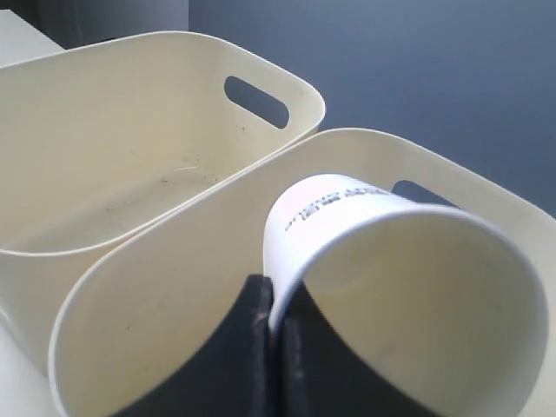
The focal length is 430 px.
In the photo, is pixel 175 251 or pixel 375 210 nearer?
pixel 375 210

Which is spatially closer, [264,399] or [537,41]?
[264,399]

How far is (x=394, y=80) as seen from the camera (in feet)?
2.156

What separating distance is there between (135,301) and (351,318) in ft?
0.345

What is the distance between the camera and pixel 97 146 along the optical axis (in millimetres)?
381

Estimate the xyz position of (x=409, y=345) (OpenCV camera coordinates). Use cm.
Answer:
(4.7, 5.5, 15.2)

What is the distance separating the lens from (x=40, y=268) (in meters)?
0.186

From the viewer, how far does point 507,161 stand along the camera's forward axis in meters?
0.591

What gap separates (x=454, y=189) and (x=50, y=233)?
330 millimetres

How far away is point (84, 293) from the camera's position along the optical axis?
17.3 cm

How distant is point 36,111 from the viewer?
32.2cm

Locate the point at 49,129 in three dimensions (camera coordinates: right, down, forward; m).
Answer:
(-0.178, -0.048, 0.337)

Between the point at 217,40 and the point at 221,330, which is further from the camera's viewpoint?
the point at 217,40

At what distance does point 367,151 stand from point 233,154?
167 millimetres

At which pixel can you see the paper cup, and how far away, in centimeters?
(408, 287), 15.5 centimeters

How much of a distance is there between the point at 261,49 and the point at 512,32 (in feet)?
1.489

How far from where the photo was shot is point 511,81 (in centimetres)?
54.6

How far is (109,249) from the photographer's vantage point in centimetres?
19.0
